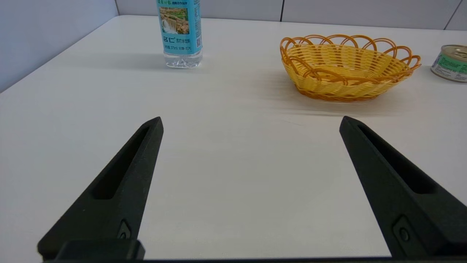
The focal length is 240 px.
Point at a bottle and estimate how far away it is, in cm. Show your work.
Location: (179, 12)
Endpoints: (161, 34), (200, 32)
Size in the image = sqrt((200 - 161)^2 + (34 - 32)^2) = 39 px
True size: about 5.7 cm
Depth = focal length * true size / size in the image = 240 * 5.7 / 39 = 35.1 cm
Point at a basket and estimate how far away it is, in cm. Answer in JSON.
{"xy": [344, 79], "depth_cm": 28.9}
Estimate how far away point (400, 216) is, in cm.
7.7
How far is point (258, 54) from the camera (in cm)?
43.0
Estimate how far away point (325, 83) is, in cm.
29.2
